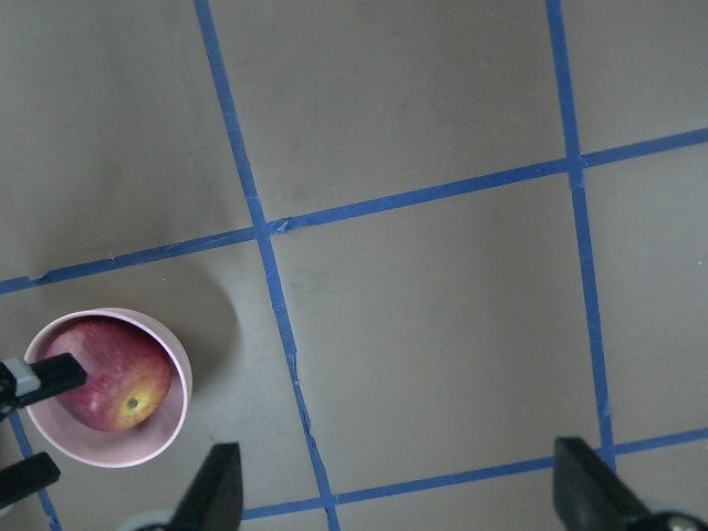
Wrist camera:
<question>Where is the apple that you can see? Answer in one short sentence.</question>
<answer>The apple is in the pink bowl.</answer>
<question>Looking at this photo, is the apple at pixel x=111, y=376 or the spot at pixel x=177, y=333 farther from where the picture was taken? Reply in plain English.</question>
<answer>The spot at pixel x=177, y=333 is deeper.</answer>
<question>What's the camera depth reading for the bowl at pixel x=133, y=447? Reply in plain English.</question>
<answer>I'd say 380 millimetres.</answer>
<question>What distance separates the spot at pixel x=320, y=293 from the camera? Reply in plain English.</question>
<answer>It's about 398 millimetres away.</answer>
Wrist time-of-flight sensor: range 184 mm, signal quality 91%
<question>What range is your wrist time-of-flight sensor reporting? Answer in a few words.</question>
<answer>184 mm</answer>
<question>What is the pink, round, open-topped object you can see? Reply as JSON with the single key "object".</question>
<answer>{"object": "bowl"}</answer>
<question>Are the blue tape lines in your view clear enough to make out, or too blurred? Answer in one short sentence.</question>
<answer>The blue tape lines are clear enough to make out.</answer>
